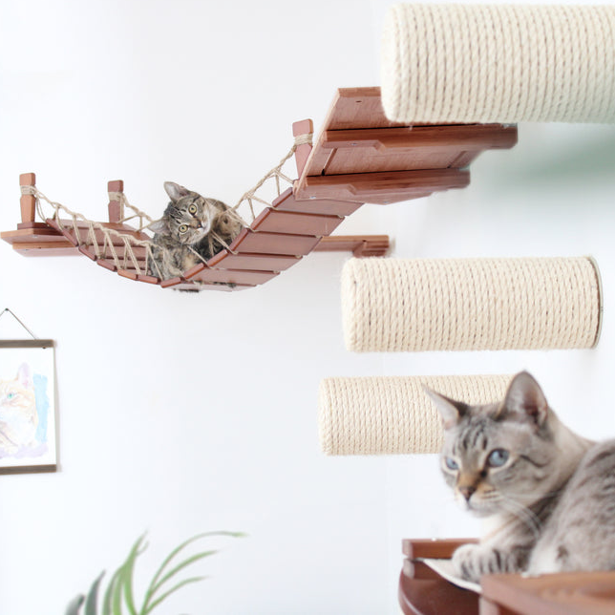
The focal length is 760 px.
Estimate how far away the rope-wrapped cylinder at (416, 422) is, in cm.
125.0
